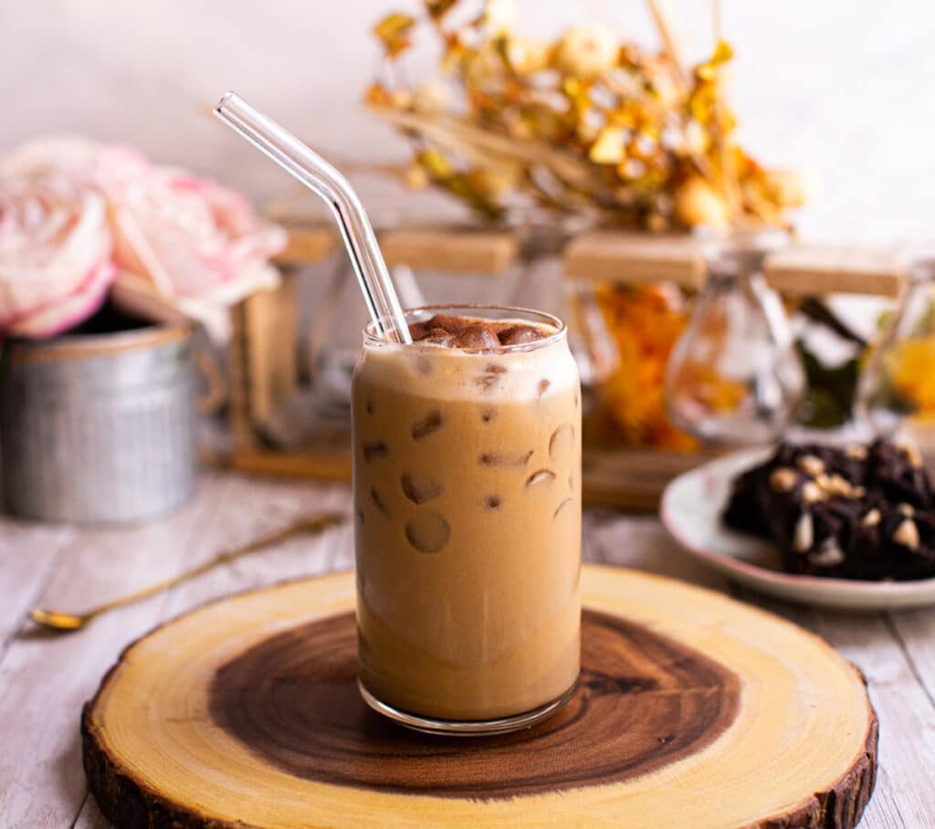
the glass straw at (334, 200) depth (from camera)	59.2 cm
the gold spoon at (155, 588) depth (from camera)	78.1 cm
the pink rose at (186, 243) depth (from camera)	84.6 cm
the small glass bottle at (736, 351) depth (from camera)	86.0 cm
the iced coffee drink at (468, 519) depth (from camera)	58.9 cm
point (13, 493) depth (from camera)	87.3 cm
